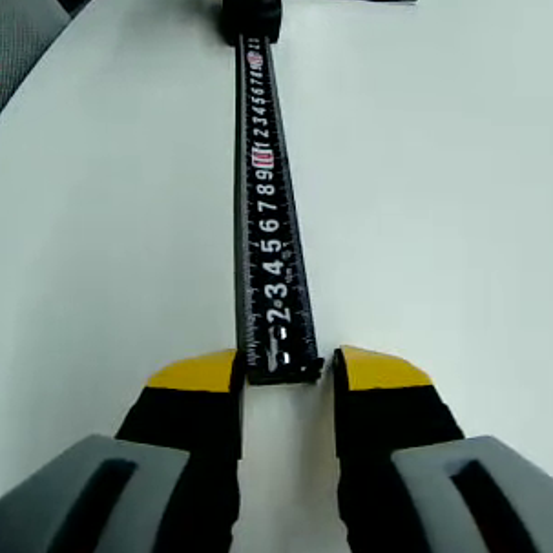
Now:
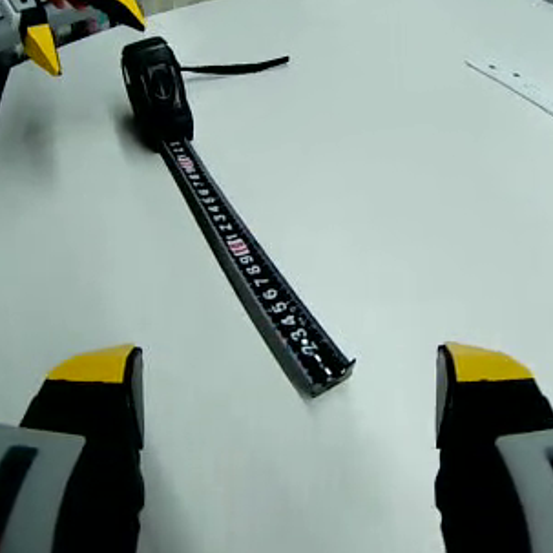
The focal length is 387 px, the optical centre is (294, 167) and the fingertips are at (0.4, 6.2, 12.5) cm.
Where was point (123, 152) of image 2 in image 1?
[202, 44]
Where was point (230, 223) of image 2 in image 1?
[269, 130]
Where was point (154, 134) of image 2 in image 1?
[234, 26]
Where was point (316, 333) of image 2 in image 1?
[298, 298]
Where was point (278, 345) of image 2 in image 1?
[241, 297]
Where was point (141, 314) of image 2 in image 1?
[126, 225]
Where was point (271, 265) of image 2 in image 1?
[288, 190]
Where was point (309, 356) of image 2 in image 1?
[271, 326]
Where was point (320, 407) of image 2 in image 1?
[258, 397]
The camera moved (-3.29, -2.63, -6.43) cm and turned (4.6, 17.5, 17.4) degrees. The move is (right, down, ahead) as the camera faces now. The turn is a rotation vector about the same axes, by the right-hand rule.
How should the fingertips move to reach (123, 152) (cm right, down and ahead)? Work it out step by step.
Match in image 1: (202, 44)
Lens distortion: large, but it mostly cancels out here
Without the rotation = (202, 44) rotated by (-4.6, -17.5, -17.4) degrees = (34, 118)
Parallax in x = 34 − 123 = -89 px
Pixels from centre = 34 − 294 = -260 px
Depth = (focal length × move right − pixels from centre × move ahead) ÷ parallax = (387 × (-3.29) − (-260) × (-6.43)) ÷ (-89) = (-1273.23 − 1671.8) ÷ (-89) = -2945.03 ÷ (-89) = 33.1 cm
Right of the camera ≈ -15.7 cm
Down from the camera ≈ -1.4 cm
From the fingertips = (right, down, depth) − fingertips = (-15.7, -1.4, 33.1) − (0.4, 6.2, 12.5) = (-16.1, -7.6, 20.6) cm
Would closing now pinch that exact spot? no
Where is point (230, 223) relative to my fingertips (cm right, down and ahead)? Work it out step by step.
Match in image 1: (269, 130)
Lens distortion: small
Without the rotation = (269, 130) rotated by (-4.6, -17.5, -17.4) degrees = (140, 188)
Parallax in x = 140 − 230 = -90 px
Pixels from centre = 140 − 294 = -154 px
Depth = (focal length × move right − pixels from centre × move ahead) ÷ parallax = (387 × (-3.29) − (-154) × (-6.43)) ÷ (-90) = (-1273.23 − 990.22) ÷ (-90) = -2263.45 ÷ (-90) = 25.1 cm
Right of the camera = (x − centre x) × depth ÷ focal length = (230 − 294) × 25.1 ÷ 387 = -4.2 cm
Down from the camera = (y − centre y) × depth ÷ focal length = (223 − 167) × 25.1 ÷ 387 = 3.6 cm
From the fingertips = (right, down, depth) − fingertips = (-4.2, 3.6, 25.1) − (0.4, 6.2, 12.5) = (-4.6, -2.6, 12.6) cm
Would closing now pinch that exact spot? no
